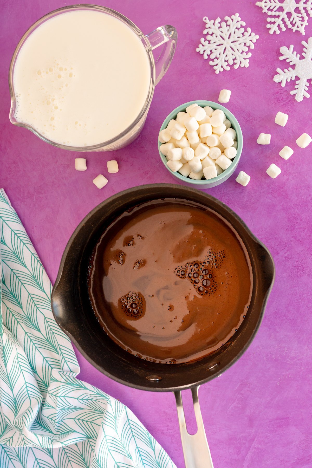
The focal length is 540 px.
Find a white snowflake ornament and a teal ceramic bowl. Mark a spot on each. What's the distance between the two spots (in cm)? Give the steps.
White snowflake ornament: at (227, 43), depth ~ 58.6 cm
Teal ceramic bowl: at (235, 159), depth ~ 54.3 cm
Gap across the image ~ 13.1 cm
Depth gap = 58.6 - 54.3 = 4.3 cm
Distance = sqrt(gap across the image**2 + depth gap**2) = sqrt(13.1**2 + 4.3**2) = 13.8 cm
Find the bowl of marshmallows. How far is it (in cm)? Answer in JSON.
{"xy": [200, 143], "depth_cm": 54.2}
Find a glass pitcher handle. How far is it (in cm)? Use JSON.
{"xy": [166, 50], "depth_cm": 55.8}
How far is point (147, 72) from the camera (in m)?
0.51
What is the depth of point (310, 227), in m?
0.58
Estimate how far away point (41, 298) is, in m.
0.60
